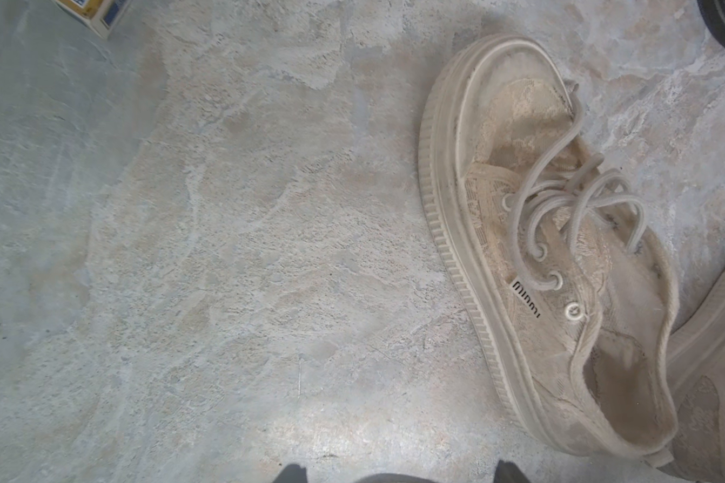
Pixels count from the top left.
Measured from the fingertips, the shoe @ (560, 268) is 119 mm away.
